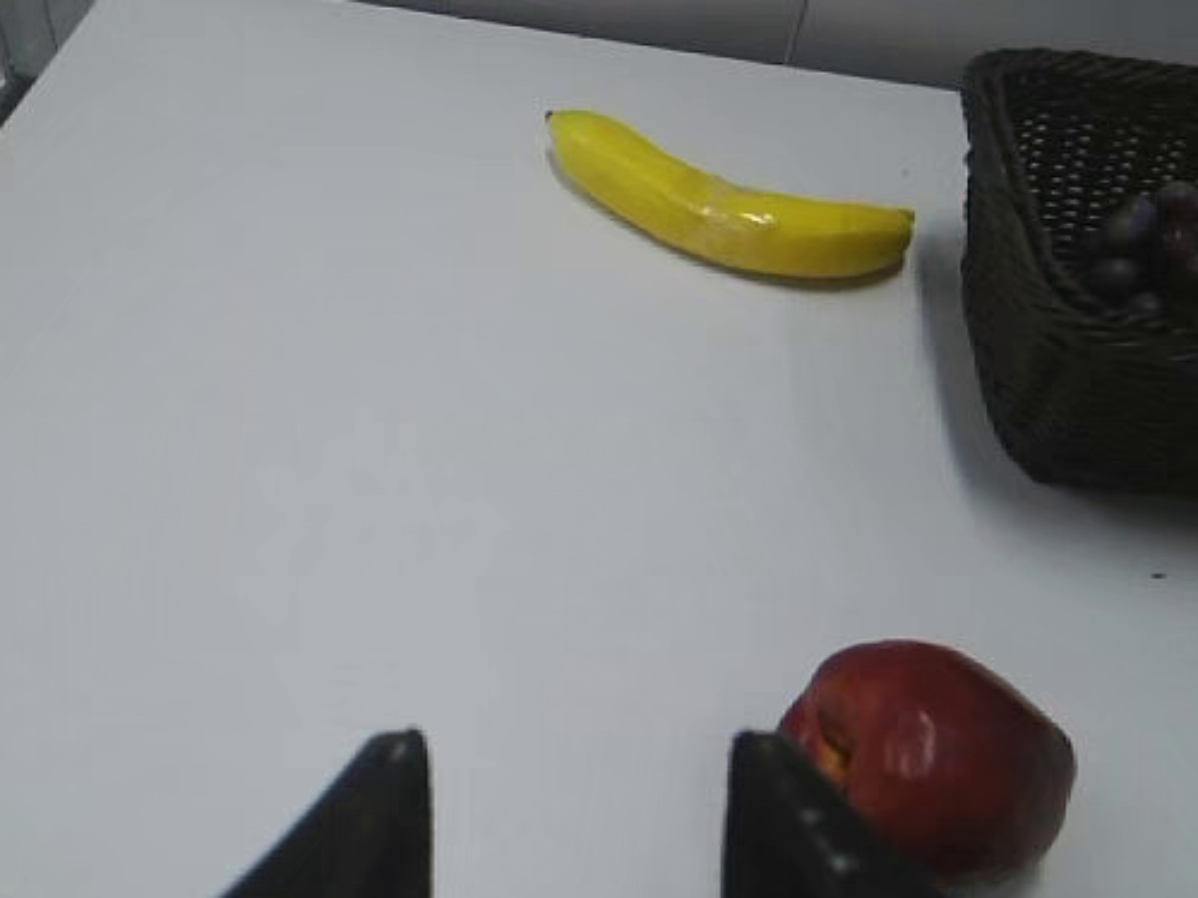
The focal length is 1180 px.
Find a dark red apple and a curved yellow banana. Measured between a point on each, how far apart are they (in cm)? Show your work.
Dark red apple: pixel (932, 752), depth: about 30.0 cm
Curved yellow banana: pixel (726, 195), depth: about 51.0 cm
Gap in the image plane: about 19.6 cm
Depth gap = 51.0 - 30.0 = 21.0 cm
Distance = sqrt(gap in the image plane^2 + depth gap^2) = sqrt(19.6^2 + 21.0^2) = 28.7 cm
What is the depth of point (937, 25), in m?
0.635
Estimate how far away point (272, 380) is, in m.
0.456
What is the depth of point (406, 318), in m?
0.485
